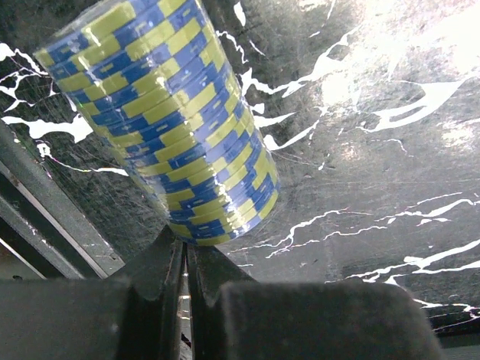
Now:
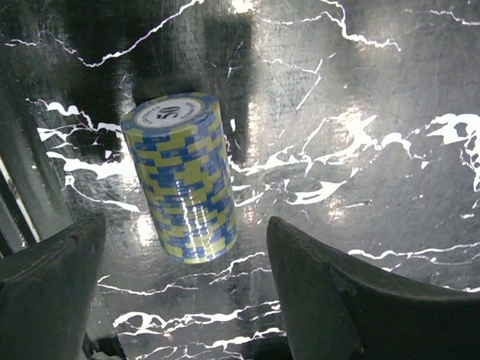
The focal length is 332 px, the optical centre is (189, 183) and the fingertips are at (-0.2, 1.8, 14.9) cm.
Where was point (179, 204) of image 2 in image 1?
[153, 159]
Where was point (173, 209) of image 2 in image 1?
[149, 168]
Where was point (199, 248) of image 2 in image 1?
[212, 222]
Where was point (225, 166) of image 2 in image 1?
[223, 80]
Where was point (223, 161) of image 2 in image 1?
[214, 69]
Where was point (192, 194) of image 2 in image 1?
[168, 138]
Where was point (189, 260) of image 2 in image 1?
[204, 242]
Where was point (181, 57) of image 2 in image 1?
out of view
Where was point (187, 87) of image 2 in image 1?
out of view
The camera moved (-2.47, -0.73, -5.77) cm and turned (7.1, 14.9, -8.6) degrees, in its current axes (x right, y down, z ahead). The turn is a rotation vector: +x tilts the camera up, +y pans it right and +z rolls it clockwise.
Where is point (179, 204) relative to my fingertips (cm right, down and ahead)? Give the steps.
Match in image 1: (153, 159)
Lens distortion: small
Corrected for the turn = (153, 159) rotated by (-7.1, -14.9, 8.6) degrees = (63, 188)
Disparity in x = 63 - 179 = -116 px
Pixels from centre = 63 - 189 = -126 px
Depth = (focal length * move right - pixels from centre * move ahead) / disparity = (332 * (-2.47) - (-126) * (-5.77)) / (-116) = (-820.04 - 727.02) / (-116) = -1547.06 / (-116) = 13.3 cm
Right of the camera = (x - centre x) * depth / focal length = (179 - 189) * 13.3 / 332 = -0.4 cm
Down from the camera = (y - centre y) * depth / focal length = (204 - 183) * 13.3 / 332 = 0.8 cm
Offset = (right, down, depth) - fingertips = (-0.4, 0.8, 13.3) - (-0.2, 1.8, 14.9) = (-0.2, -1.0, -1.6) cm
Between the fingers? maybe
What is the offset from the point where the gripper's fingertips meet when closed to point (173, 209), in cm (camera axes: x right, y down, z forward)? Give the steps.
Match in image 1: (149, 168)
Lens distortion: small
Corrected for the turn = (149, 168) rotated by (-7.1, -14.9, 8.6) degrees = (56, 197)
Disparity in x = 56 - 173 = -117 px
Pixels from centre = 56 - 189 = -133 px
Depth = (focal length * move right - pixels from centre * move ahead) / disparity = (332 * (-2.47) - (-133) * (-5.77)) / (-117) = (-820.04 - 767.41) / (-117) = -1587.45 / (-117) = 13.6 cm
Right of the camera = (x - centre x) * depth / focal length = (173 - 189) * 13.6 / 332 = -0.7 cm
Down from the camera = (y - centre y) * depth / focal length = (209 - 183) * 13.6 / 332 = 1.1 cm
Offset = (right, down, depth) - fingertips = (-0.7, 1.1, 13.6) - (-0.2, 1.8, 14.9) = (-0.5, -0.7, -1.3) cm
Between the fingers? maybe
